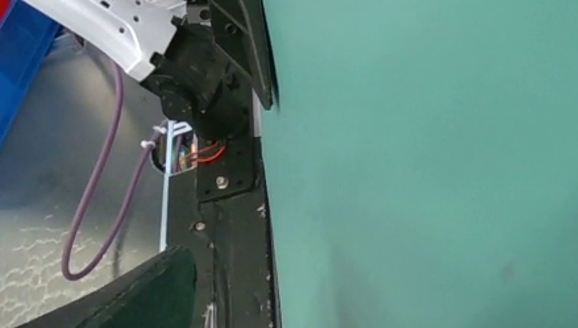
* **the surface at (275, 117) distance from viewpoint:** 0.27 m
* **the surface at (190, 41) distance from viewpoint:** 0.58 m
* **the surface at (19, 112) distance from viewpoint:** 0.88 m
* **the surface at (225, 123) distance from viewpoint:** 0.66 m
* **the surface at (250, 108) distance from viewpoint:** 0.68 m
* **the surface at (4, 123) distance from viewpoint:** 0.86 m
